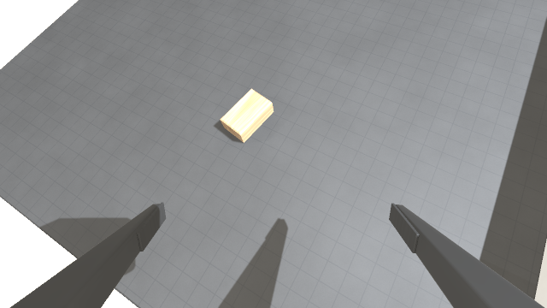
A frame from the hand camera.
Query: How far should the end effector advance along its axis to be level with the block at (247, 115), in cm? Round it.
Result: 13
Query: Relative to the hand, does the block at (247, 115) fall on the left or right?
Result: left
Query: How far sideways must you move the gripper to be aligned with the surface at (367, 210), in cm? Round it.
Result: right: 7
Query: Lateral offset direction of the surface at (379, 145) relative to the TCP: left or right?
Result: right
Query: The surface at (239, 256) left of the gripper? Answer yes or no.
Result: Yes
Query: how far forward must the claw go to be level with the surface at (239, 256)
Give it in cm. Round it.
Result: 6
